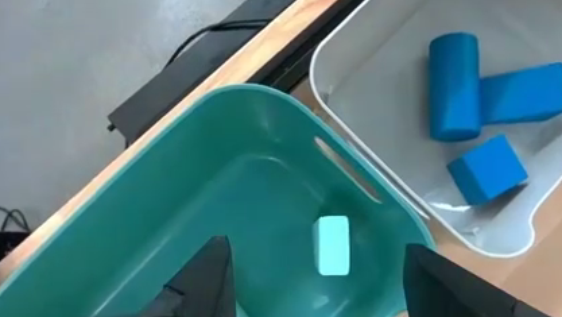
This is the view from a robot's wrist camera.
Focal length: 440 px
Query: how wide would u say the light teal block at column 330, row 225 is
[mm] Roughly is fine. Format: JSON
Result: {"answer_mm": 17}
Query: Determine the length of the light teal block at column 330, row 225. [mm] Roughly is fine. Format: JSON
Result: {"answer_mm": 29}
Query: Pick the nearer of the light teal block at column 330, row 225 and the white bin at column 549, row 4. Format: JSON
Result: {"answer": "light teal block"}
